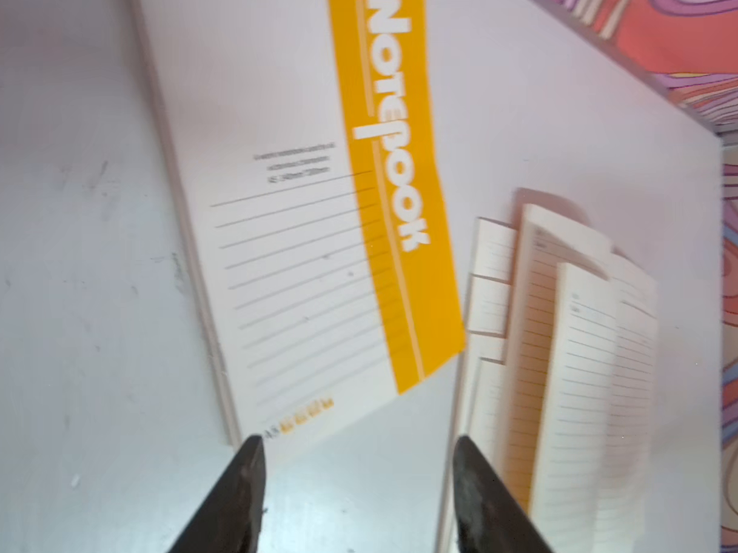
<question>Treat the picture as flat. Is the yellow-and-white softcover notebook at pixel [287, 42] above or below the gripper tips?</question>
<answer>above</answer>
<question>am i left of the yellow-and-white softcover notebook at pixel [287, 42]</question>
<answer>no</answer>
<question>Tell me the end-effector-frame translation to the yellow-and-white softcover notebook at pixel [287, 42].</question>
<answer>33 millimeters to the left, 75 millimeters up and 149 millimeters forward</answer>
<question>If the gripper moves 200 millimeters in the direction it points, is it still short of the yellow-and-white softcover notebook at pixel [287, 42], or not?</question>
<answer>no</answer>
